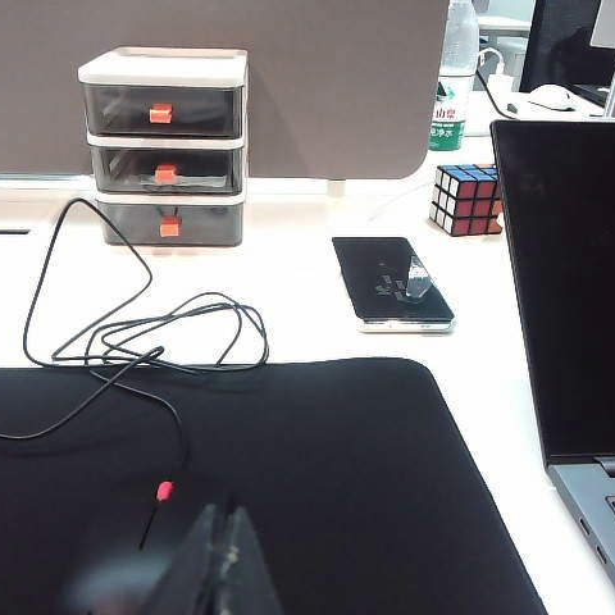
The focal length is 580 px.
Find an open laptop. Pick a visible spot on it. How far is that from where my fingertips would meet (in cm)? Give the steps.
Where the fingertips would meet: pixel (227, 532), depth ≈ 9.6 cm
Open laptop: pixel (593, 283), depth ≈ 32.1 cm
Ahead = object depth - fingertip depth = 32.1 - 9.6 = 22.5 cm
Right of the fingertips ≈ 18.0 cm
Down from the fingertips ≈ -4.9 cm
Total distance = √(ahead² + right² + down²) = √(22.5² + 18.0² + (-4.9)²) = 29.2 cm
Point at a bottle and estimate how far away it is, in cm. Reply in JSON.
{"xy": [451, 76], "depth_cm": 73.2}
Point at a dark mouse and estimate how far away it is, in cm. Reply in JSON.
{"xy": [126, 551], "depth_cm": 25.5}
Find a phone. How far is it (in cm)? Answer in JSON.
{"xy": [392, 283], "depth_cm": 47.8}
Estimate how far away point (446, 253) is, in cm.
55.7
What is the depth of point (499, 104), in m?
1.074
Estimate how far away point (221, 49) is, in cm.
59.6
